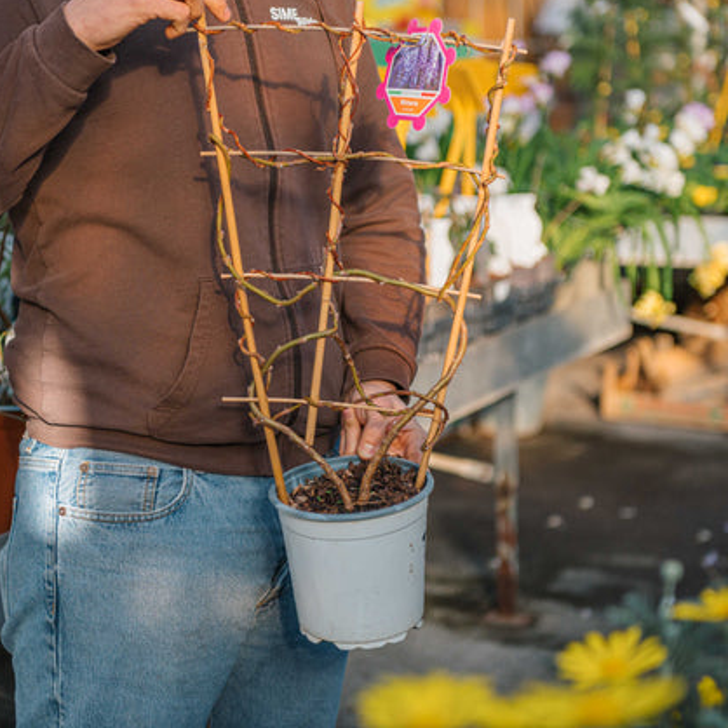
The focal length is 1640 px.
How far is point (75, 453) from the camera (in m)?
1.784
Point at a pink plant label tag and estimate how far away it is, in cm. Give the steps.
Location: (417, 75)
Opposite edges: (394, 126), (434, 20)
Apparent span = √((434 - 394)² + (126 - 20)²) = 113 px
Real span ≈ 11.8 cm
Distance = focal length × real span / apparent span = 1640 × 11.8 / 113 = 171.3 cm
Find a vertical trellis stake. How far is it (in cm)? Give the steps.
Location: (239, 258)
Opposite edges: (201, 18), (284, 502)
Apparent span = √((284 - 201)² + (502 - 18)²) = 491 px
Real span ≈ 50.1 cm
Distance = focal length × real span / apparent span = 1640 × 50.1 / 491 = 167.3 cm
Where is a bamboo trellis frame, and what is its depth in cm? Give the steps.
Location: (331, 263)
Opposite edges: (345, 507), (359, 6)
Apparent span = √((359 - 345)² + (507 - 6)²) = 501 px
Real span ≈ 51.9 cm
Distance = focal length × real span / apparent span = 1640 × 51.9 / 501 = 169.9 cm
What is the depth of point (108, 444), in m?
1.787
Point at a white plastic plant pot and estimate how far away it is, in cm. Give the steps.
Location: (356, 566)
Opposite edges: (330, 458), (380, 645)
Apparent span = √((380 - 330)² + (645 - 458)²) = 194 px
Real span ≈ 19.8 cm
Distance = focal length × real span / apparent span = 1640 × 19.8 / 194 = 167.4 cm
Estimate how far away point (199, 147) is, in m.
1.813
